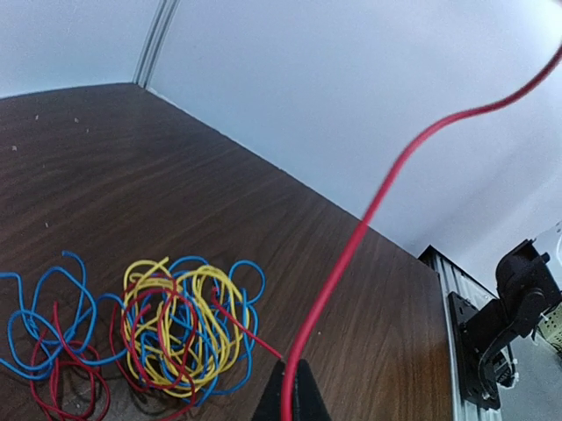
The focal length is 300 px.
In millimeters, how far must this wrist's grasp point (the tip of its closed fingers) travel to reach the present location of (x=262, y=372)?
114

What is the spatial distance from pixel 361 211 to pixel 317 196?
0.113 meters

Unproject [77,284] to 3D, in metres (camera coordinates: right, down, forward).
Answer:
(-0.125, 0.039, 0.142)

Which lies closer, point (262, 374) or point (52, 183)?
point (262, 374)

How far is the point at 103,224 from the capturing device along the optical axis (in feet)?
0.730

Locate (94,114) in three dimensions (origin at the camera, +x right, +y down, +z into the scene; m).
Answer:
(-0.286, -0.155, 0.353)

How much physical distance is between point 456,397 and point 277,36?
0.593 metres

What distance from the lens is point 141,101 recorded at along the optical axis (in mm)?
458

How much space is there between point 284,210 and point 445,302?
27.7cm

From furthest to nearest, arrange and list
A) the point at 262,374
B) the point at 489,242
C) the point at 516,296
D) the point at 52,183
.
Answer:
the point at 489,242, the point at 516,296, the point at 52,183, the point at 262,374

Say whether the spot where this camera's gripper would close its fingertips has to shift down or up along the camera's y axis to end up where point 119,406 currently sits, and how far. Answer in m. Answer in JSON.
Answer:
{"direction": "down", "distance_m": 0.053}

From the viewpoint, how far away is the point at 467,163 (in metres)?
0.435

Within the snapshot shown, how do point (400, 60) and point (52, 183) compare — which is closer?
point (52, 183)

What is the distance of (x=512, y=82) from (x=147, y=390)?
23.41 inches

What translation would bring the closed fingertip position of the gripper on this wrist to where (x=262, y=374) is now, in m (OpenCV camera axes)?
(-0.020, 0.057, 0.096)

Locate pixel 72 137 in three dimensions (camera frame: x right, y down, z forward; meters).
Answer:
(-0.266, -0.101, 0.288)

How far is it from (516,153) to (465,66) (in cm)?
17.1

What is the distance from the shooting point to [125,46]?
469 millimetres

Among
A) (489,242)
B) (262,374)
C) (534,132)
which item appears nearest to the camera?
(262,374)

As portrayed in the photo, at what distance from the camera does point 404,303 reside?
0.339 meters

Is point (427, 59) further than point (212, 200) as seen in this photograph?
Yes

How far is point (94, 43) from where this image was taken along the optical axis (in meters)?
0.397

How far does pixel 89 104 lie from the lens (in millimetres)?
366

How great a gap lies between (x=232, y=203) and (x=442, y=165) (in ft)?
1.163

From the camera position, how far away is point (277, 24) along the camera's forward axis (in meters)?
0.449

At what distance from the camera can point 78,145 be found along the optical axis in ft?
0.934

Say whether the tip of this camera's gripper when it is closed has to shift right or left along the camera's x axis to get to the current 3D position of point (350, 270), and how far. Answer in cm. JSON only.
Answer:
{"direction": "right", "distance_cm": 7.3}
